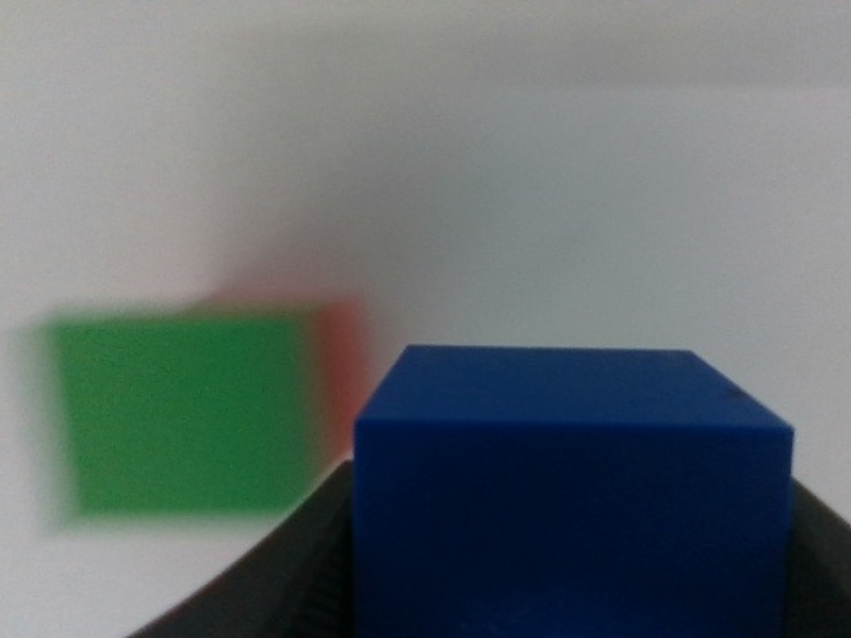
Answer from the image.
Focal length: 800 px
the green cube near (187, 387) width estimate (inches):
2
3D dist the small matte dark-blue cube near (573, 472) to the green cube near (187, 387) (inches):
4
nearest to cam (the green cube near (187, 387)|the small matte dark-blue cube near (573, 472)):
small matte dark-blue cube
